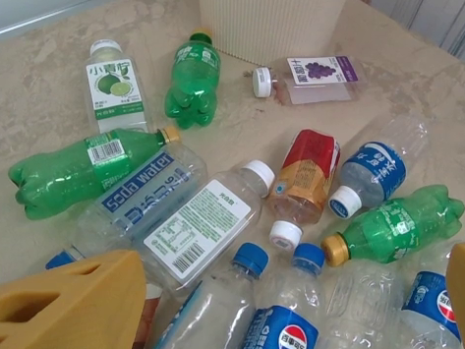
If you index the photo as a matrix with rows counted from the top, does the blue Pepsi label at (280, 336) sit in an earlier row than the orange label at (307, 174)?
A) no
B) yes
A
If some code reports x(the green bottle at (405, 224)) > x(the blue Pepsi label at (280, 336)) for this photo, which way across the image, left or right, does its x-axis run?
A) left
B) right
B
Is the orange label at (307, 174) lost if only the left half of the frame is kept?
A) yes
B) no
A
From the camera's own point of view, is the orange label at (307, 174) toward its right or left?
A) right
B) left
A
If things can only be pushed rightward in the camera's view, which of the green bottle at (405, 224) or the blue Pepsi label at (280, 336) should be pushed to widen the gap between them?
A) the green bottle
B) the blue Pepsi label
A
